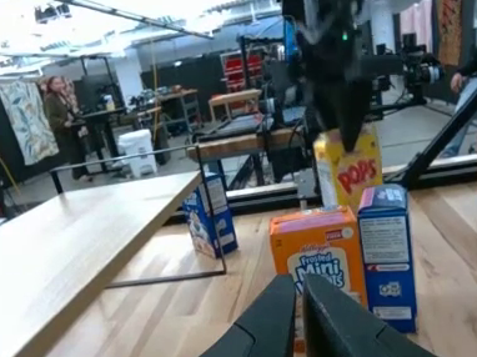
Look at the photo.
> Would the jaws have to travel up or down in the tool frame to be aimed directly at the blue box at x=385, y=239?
Down.
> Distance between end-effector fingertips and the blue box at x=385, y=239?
24.9 cm.
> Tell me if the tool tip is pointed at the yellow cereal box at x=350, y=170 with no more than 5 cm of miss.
Nope.
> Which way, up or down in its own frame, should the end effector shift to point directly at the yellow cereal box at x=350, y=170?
Down.
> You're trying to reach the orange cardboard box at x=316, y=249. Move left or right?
Right.
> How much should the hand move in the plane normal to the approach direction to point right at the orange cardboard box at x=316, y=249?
Right: 3.2 cm and down: 8.1 cm.
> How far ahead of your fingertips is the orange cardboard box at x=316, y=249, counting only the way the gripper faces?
21.6 cm.
